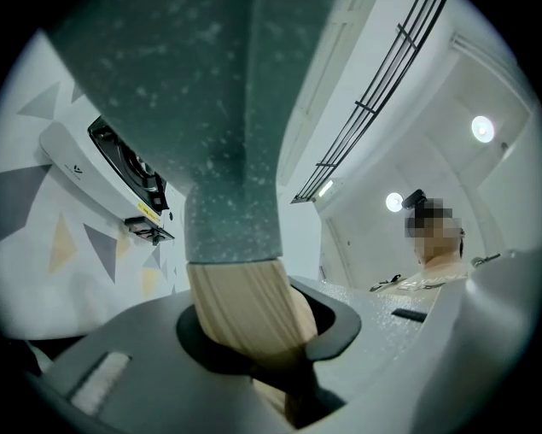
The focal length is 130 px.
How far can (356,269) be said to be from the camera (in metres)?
4.819

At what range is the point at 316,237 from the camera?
3.721 metres

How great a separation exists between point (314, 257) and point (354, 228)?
8.432ft

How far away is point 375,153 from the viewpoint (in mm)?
2763

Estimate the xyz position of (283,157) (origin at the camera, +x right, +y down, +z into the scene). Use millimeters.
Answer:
(342, -1590, 3250)

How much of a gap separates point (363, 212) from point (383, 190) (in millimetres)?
1158

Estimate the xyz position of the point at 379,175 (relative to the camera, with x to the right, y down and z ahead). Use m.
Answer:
(3.307, -1.261, 3.147)

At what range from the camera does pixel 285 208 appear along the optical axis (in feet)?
12.286

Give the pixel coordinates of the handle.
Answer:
(247,305)

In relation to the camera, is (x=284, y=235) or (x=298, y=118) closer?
(x=298, y=118)

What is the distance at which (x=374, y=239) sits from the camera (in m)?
3.893

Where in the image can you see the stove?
(125, 168)

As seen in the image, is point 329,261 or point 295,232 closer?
point 295,232

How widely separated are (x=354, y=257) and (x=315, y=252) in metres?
2.791

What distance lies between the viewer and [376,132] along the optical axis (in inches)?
84.18

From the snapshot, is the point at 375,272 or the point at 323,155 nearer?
the point at 323,155

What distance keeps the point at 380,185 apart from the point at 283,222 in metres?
3.292

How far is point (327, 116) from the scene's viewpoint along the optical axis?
4.941 ft

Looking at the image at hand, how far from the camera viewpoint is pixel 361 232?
4.395m
